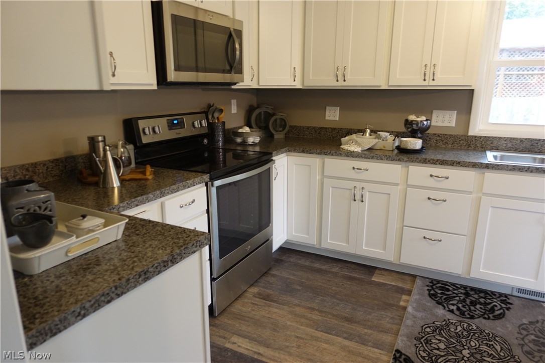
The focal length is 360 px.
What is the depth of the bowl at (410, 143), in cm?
269.5
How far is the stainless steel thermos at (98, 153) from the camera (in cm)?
190.1
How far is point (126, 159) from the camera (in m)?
1.86
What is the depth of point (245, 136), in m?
3.09
